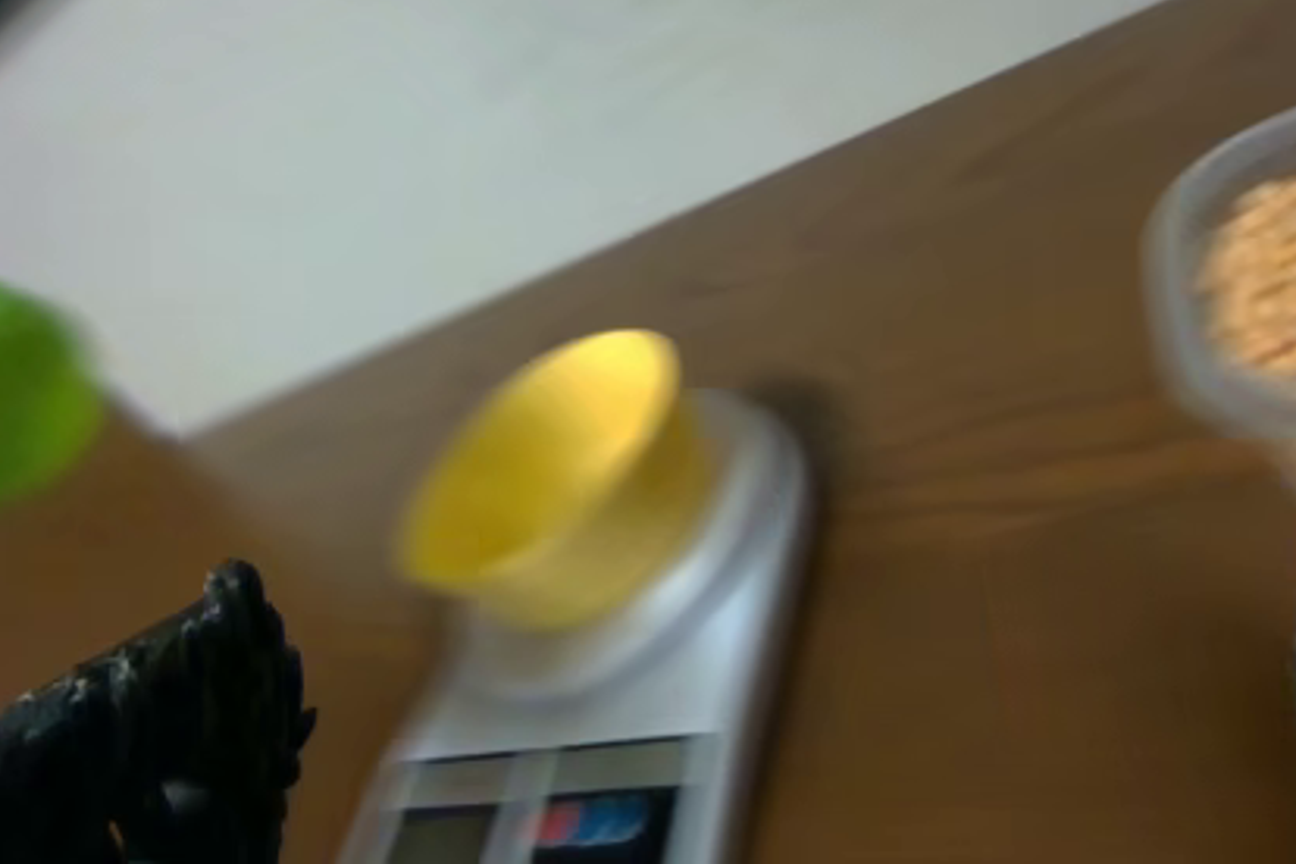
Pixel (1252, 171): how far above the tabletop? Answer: 6.9 cm
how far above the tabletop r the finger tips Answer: 18.0 cm
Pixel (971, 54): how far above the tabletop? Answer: 2.0 cm
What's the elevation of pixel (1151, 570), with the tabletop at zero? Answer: 0.0 cm
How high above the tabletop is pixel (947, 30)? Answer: 3.9 cm
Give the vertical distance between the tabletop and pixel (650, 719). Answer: 2.3 cm
